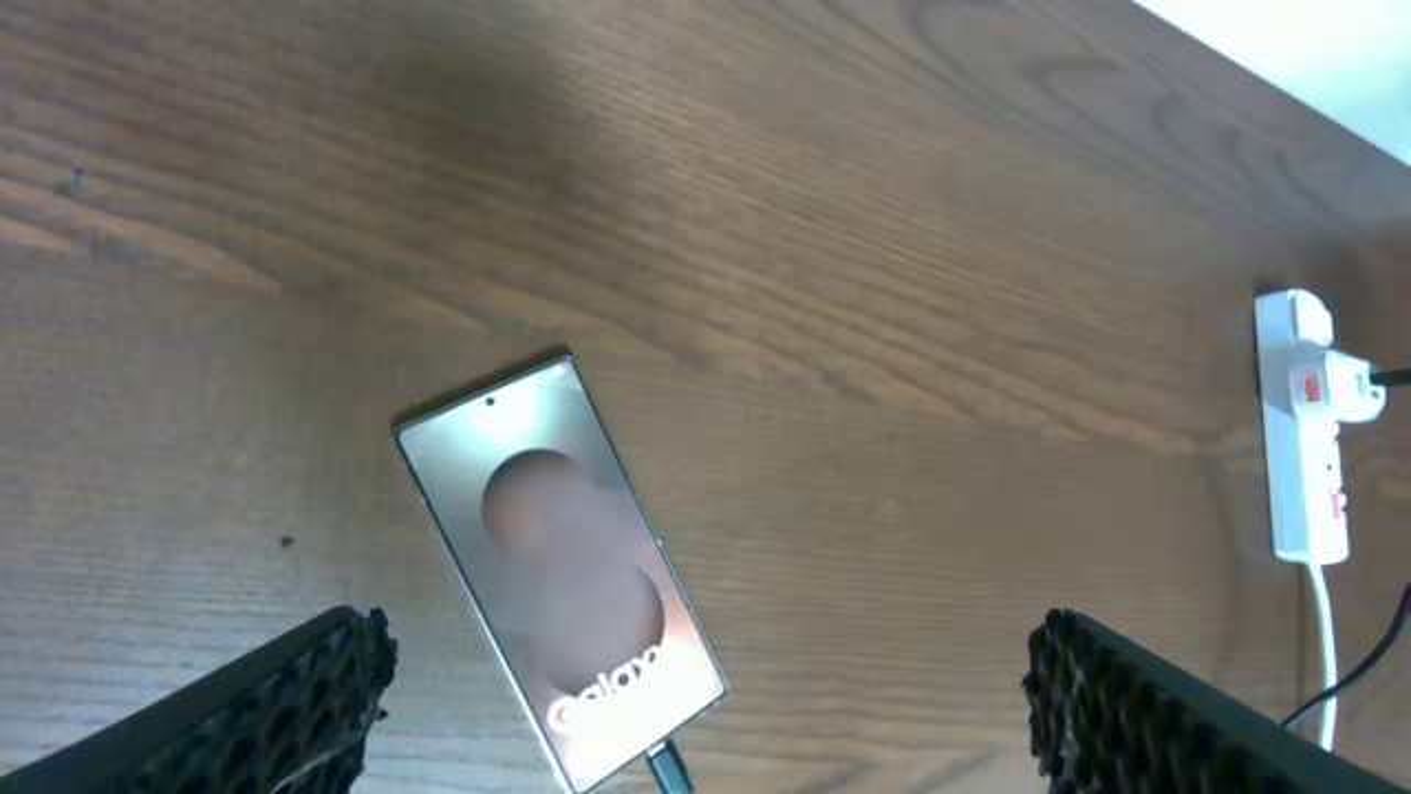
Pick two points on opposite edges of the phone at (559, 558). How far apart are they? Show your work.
True size: about 16.2 cm
Opposite edges: (479, 390), (649, 747)
Apparent size = sqrt((649 - 479)^2 + (747 - 390)^2) = 395 px
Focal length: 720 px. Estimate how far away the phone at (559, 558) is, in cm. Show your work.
Depth = focal length * true size / apparent size = 720 * 16.2 / 395 = 29.5 cm
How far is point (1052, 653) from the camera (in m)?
0.097
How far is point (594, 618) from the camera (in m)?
0.294
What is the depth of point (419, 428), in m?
0.272
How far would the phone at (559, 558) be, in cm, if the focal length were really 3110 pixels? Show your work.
Depth = focal length * true size / apparent size = 3110 * 16.2 / 395 = 127.5 cm
